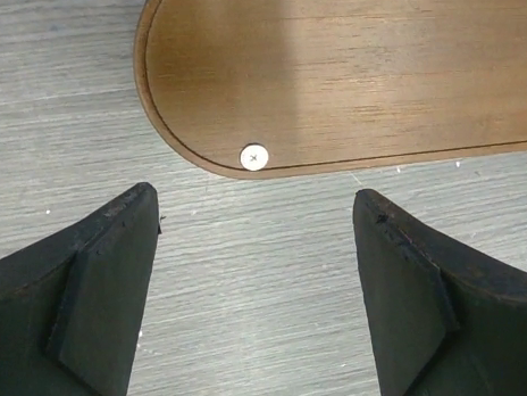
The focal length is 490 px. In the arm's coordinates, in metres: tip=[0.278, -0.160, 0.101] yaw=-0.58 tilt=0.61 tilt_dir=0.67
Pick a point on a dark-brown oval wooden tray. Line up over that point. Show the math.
Dark-brown oval wooden tray: at (411, 44)
Where the gripper would land: (225, 138)
Gap right in the picture ≈ 0.079 m
Gap up in the picture ≈ 0.036 m
Picture right, in the arm's axes = (cos(yaw), sin(yaw)) = (cos(-0.58), sin(-0.58)) = (0.836, -0.548)
Picture up, in the arm's axes = (-sin(yaw), cos(yaw)) = (0.548, 0.836)
Move = gap right × picture right + gap up × picture up = 0.079 × (0.836, -0.548) + 0.036 × (0.548, 0.836) = (0.086, -0.013) m
New position = tip + move = (0.278, -0.160) + (0.086, -0.013) = (0.364, -0.173) m
Length of the move = √(0.086² + (-0.013)²) = 0.087 m
Lined up already (within 0.02 m)? 0.087 ≥ 0.02, so no
